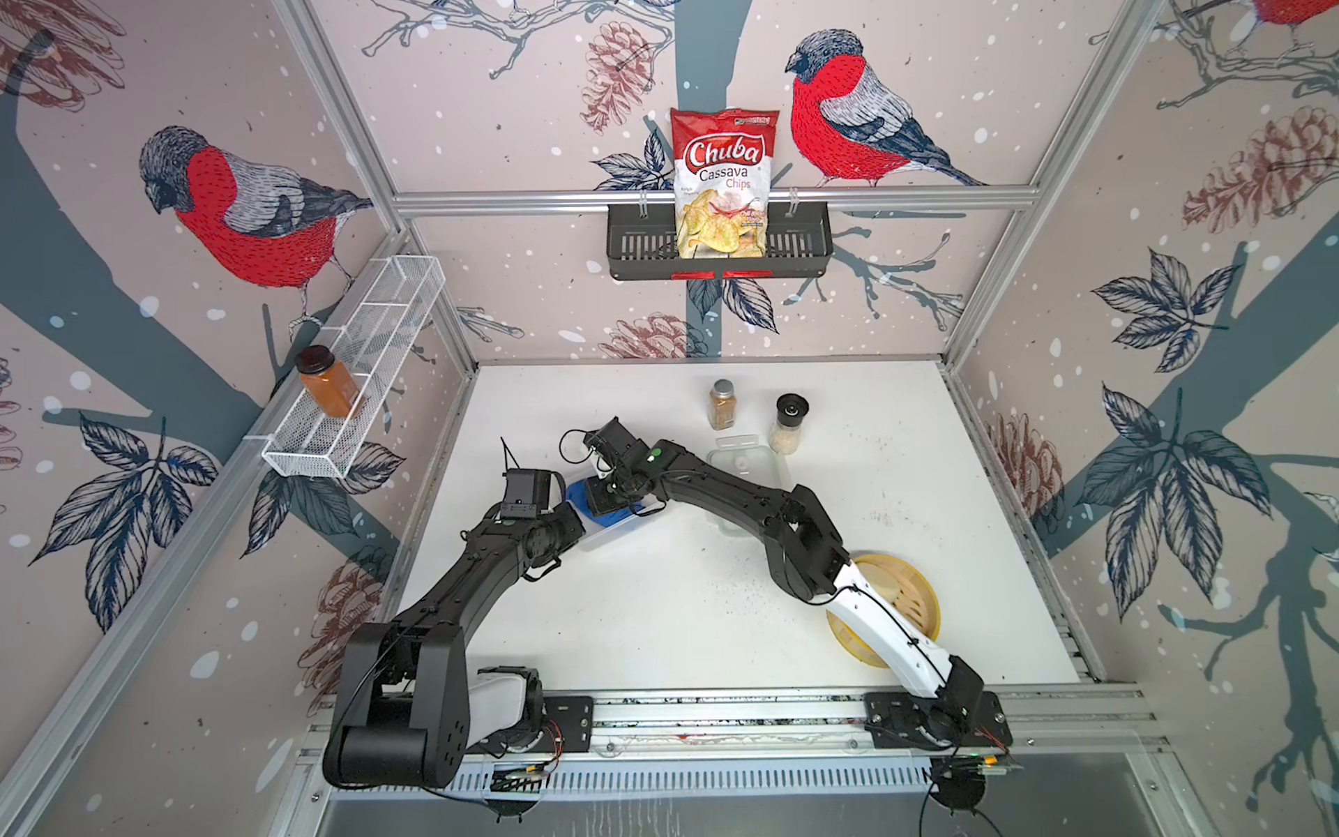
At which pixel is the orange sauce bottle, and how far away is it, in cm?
(326, 381), 67.3 cm
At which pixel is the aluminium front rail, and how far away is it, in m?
(1130, 713), 0.765 m
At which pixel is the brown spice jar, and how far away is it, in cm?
(722, 402), 104.0 cm
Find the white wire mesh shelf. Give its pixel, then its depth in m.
(372, 332), 0.853 m
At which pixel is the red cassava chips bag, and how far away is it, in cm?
(722, 159), 86.5 cm
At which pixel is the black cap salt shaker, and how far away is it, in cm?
(791, 409), 98.8 cm
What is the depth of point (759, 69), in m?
0.825
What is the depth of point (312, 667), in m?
0.758
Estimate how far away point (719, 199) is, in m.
0.868
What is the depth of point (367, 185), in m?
0.897
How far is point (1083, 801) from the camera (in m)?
0.696
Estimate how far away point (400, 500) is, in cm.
100.6
